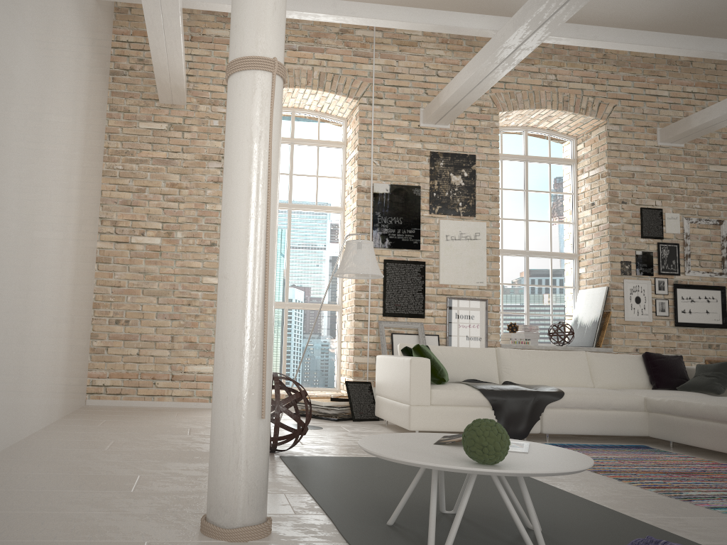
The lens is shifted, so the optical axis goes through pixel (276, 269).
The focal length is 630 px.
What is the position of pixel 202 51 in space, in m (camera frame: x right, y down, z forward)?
(-0.88, -2.60, 7.55)

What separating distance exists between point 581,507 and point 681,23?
23.1 ft

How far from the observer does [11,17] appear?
3.78m

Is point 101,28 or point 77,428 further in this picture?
point 101,28

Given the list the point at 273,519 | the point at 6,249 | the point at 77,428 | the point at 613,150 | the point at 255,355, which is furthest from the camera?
the point at 613,150

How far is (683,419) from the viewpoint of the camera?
199 inches

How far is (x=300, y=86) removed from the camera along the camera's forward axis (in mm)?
7642

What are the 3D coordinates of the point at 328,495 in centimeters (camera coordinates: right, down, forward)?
(26, 111, 311)

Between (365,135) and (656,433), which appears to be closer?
(656,433)

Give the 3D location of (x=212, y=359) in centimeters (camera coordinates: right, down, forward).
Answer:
(-72, 102, 715)

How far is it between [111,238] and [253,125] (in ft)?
16.2

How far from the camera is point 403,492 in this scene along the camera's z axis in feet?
10.7

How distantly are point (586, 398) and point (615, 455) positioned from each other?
70cm

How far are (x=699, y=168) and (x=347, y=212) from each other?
4584mm

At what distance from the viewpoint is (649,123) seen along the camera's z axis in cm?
814

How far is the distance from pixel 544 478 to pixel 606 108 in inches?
237

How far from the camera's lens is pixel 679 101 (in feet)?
27.0

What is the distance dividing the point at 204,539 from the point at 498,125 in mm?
6890

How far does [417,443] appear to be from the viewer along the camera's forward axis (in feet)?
8.83

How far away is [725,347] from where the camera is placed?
791 cm

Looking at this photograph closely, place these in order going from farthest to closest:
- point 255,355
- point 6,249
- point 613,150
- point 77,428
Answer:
1. point 613,150
2. point 77,428
3. point 6,249
4. point 255,355

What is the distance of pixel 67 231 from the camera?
559 cm

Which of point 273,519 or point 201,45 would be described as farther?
point 201,45
